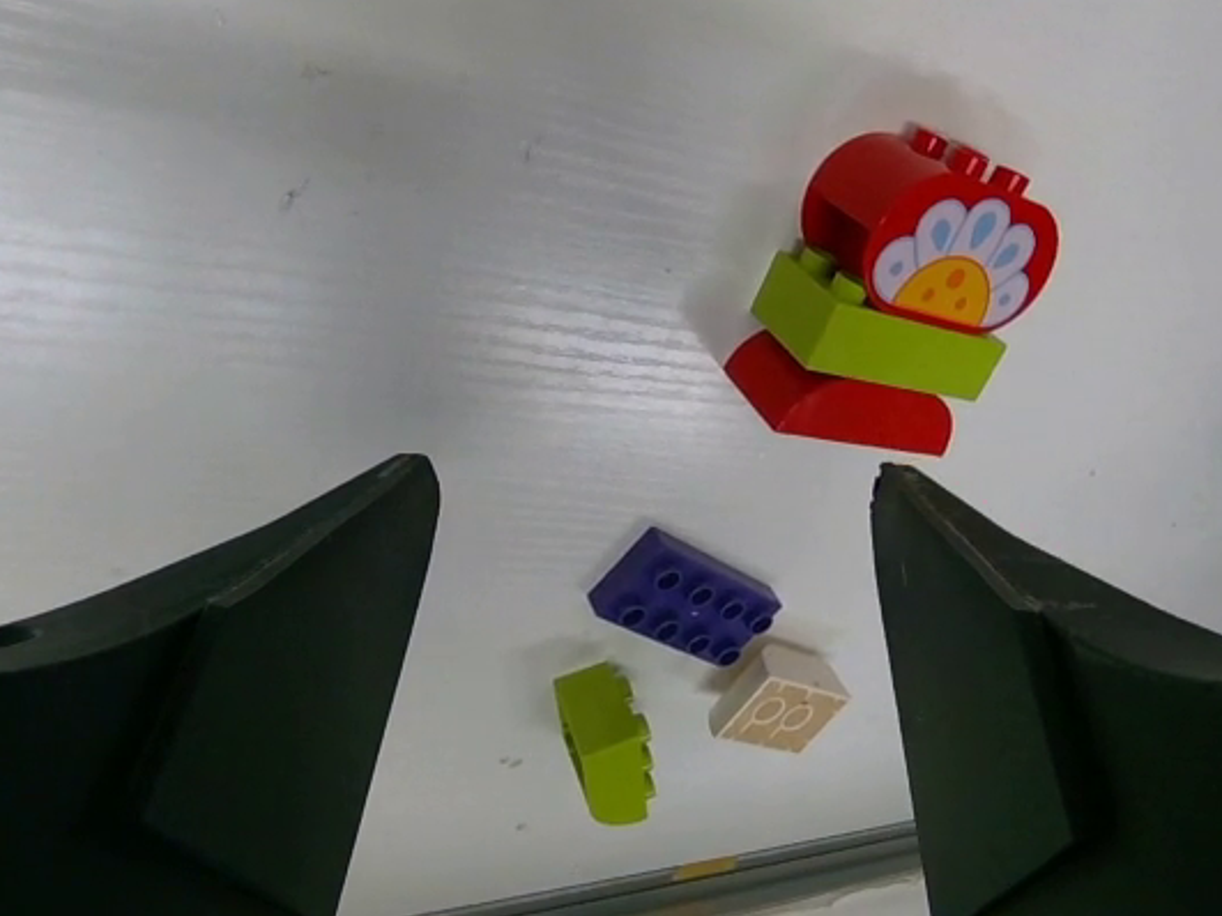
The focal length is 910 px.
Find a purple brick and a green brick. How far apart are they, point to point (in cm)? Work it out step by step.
Purple brick: pixel (684, 599), depth ≈ 28.3 cm
Green brick: pixel (606, 742), depth ≈ 27.8 cm
Gap across the image ≈ 4.9 cm
Depth gap = 28.3 - 27.8 = 0.5 cm
Distance = √(gap across the image² + depth gap²) = √(4.9² + 0.5²) = 4.9 cm
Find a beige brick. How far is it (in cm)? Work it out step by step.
Position in the image: (776, 693)
Opposite edges: (742, 740), (820, 661)
Size in pixels = √((820 - 742)² + (740 - 661)²) = 111 px
Physical size ≈ 4.0 cm
Depth = focal length × physical size / size in pixels = 910 × 4.0 / 111 = 32.8 cm
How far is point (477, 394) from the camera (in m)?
0.228
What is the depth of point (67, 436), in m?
0.193
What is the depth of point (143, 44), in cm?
16.2
